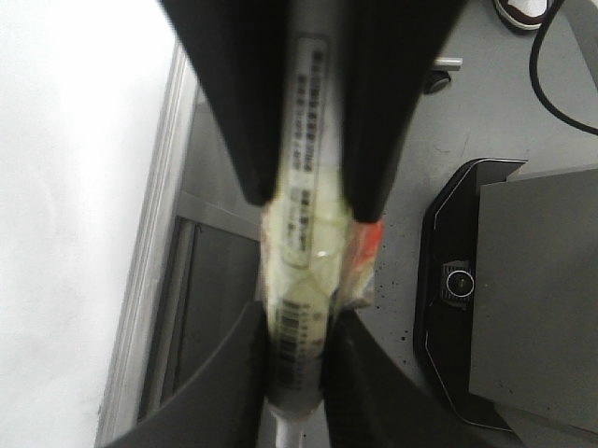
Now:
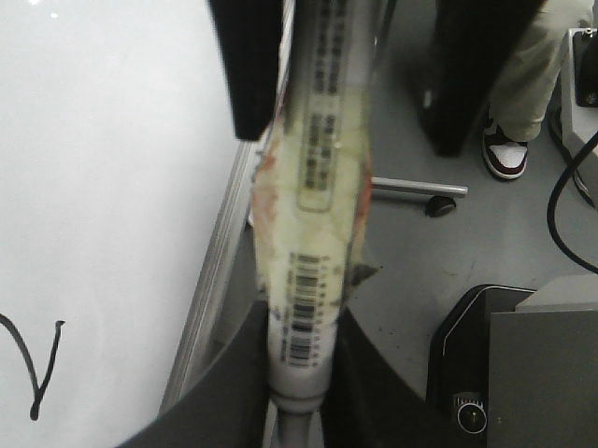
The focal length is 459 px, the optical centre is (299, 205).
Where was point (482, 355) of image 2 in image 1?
[472, 226]
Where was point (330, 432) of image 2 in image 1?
on the gripper
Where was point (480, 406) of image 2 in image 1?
[468, 272]
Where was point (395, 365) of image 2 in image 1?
[389, 242]
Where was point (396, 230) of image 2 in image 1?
hidden
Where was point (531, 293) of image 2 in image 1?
[522, 163]
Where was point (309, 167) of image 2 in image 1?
moved
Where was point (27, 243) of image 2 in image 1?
out of view
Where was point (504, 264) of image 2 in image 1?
[498, 137]
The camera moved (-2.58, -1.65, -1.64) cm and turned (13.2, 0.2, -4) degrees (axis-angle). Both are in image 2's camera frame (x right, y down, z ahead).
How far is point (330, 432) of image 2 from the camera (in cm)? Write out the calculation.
Match in image 1: it moves with the camera, so can't triangulate
Depth by eye ~ 9.6 cm
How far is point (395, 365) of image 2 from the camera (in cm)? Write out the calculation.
Match in image 1: (389, 242)
Lens distortion: small
Without the rotation = (389, 242) rotated by (-13.2, -0.2, 4) degrees = (385, 359)
Disparity in x = 385 - 395 = -10 px
Pixels from centre = 385 - 299 = 86 px
Depth = (focal length * move right - pixels from centre * move ahead) / disparity = (459 * (-2.58) - 86 * (-1.64)) / (-10) = (-1184.22 - (-141.04)) / (-10) = -1043.18 / (-10) = 104.3 cm
